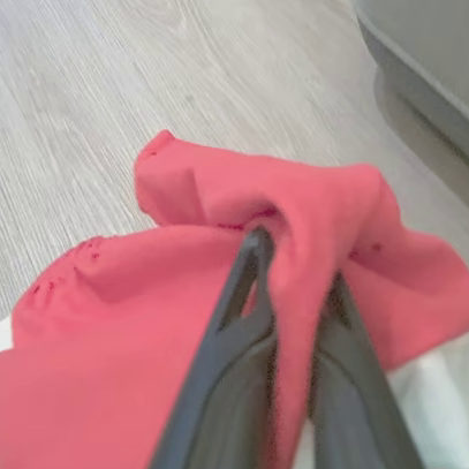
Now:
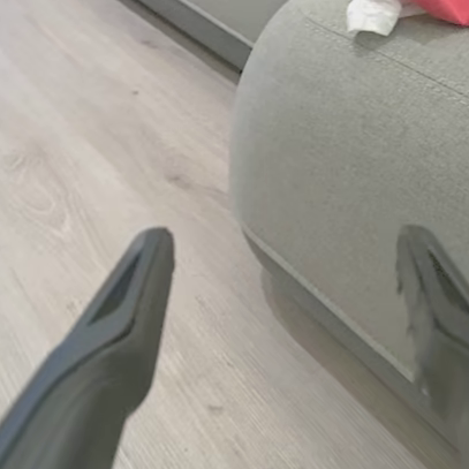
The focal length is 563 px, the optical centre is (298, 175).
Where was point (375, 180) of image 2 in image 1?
out of view
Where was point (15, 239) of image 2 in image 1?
[135, 34]
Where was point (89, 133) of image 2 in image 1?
out of view
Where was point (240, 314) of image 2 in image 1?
[350, 115]
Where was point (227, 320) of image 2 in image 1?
[338, 120]
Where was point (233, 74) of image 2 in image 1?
out of view
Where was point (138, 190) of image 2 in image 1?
out of view
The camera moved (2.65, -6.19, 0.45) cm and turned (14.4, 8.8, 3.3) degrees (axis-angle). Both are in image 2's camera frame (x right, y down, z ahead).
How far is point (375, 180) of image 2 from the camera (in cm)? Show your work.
Match in image 1: out of view, so can't triangulate
Estimated depth ≈ 39.5 cm
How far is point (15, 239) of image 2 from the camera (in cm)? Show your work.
Match in image 1: (135, 34)
Lens distortion: small
Corrected for the turn = (135, 34) rotated by (-14.4, -8.8, -3.3) degrees = (38, 187)
Shift in y = 187 - 239 = -52 px
Pixels from centre = 187 - 175 = 12 px
Depth = (focal length · move down - pixels from centre · move ahead) / shift = (563 · (-6.19) - 12 · 0.45) / (-52) = (-3484.97 - 5.4) / (-52) = -3490.37 / (-52) = 67.1 cm
